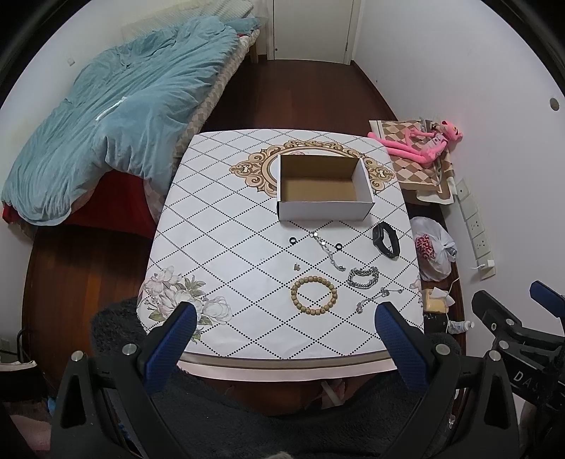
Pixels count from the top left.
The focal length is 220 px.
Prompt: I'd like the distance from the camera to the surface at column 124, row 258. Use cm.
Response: Looks like 86 cm.

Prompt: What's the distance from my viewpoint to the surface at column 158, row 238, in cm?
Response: 42 cm.

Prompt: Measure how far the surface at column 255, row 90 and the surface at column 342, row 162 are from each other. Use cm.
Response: 151 cm

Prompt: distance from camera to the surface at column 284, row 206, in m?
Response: Approximately 0.39 m.

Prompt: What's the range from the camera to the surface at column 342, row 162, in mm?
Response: Depth: 443 mm.

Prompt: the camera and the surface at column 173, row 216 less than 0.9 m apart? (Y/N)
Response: Y

